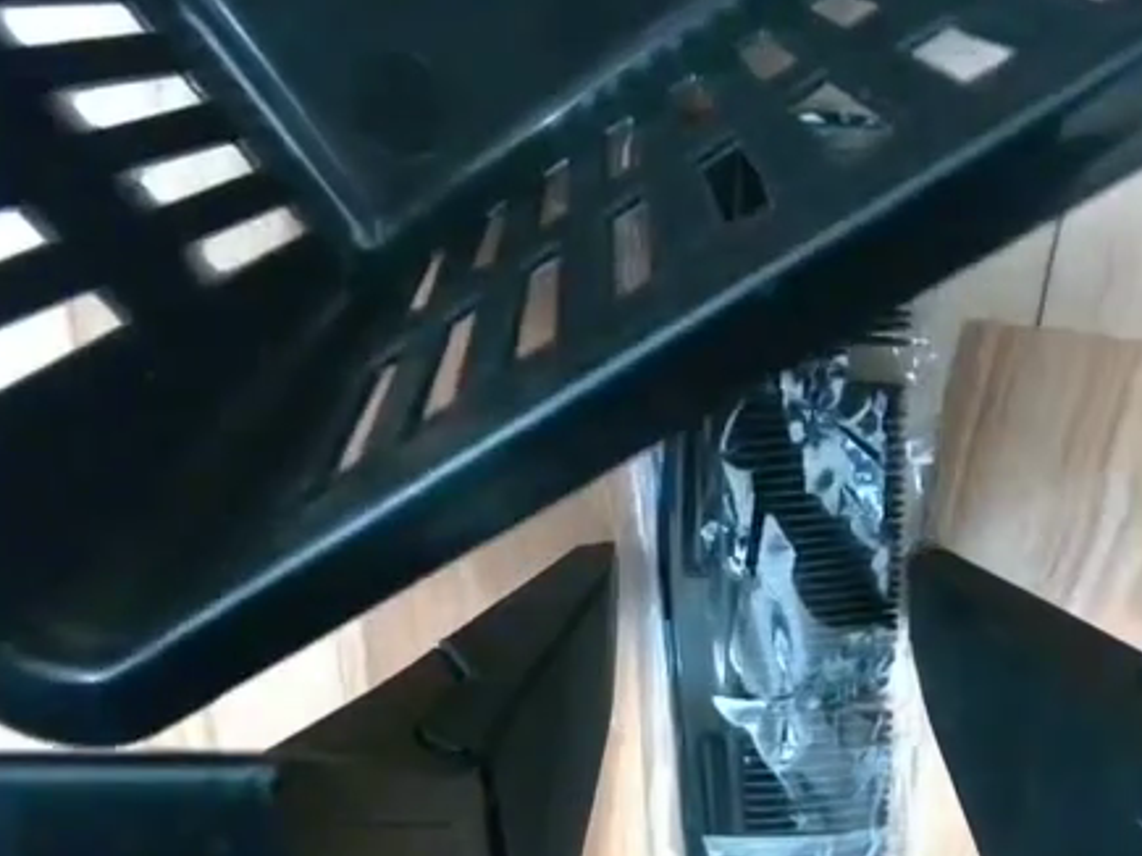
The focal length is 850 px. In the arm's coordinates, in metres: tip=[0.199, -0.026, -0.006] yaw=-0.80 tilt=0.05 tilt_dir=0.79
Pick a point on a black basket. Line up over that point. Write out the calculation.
Black basket: pixel (634, 169)
Where the gripper would land: (767, 599)
Gap right in the image ≈ -0.013 m
Gap up in the image ≈ 0.052 m
Image right, in the arm's axes = (cos(yaw), sin(yaw)) = (cos(-0.80), sin(-0.80)) = (0.697, -0.717)
Image up, in the arm's axes = (-sin(yaw), cos(yaw)) = (0.717, 0.697)
Move = gap right · image right + gap up · image up = -0.013 · (0.697, -0.717) + 0.052 · (0.717, 0.697) = (0.028, 0.046) m
Target = tip + move = (0.199, -0.026) + (0.028, 0.046) = (0.227, 0.020) m
Length of the move = √(0.028² + 0.046²) = 0.054 m
Already lined up (within 0.02 m)? 0.054 ≥ 0.02, so no
